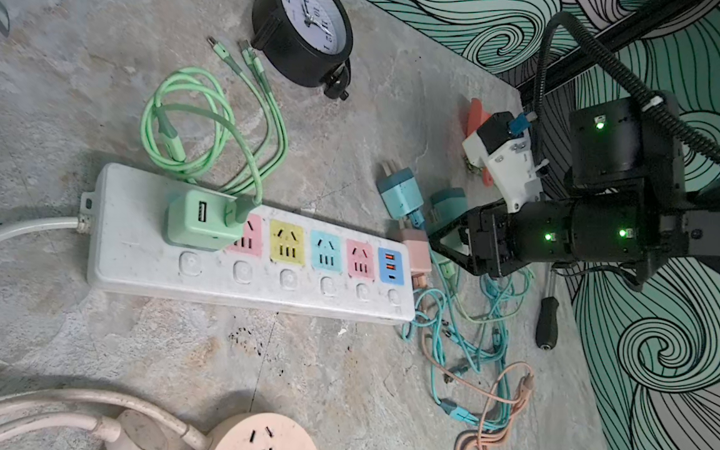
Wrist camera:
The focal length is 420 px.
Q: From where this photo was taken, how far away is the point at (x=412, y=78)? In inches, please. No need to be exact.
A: About 25 inches from the camera.
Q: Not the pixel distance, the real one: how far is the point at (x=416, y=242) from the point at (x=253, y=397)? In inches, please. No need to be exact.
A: Looks like 10 inches.
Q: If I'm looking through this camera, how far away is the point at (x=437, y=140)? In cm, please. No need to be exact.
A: 63 centimetres.
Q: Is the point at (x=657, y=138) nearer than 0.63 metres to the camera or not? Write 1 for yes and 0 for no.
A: 1
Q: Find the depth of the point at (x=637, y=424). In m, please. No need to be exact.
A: 0.75 metres from the camera.
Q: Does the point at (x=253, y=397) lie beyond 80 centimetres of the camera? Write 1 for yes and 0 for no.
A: 0
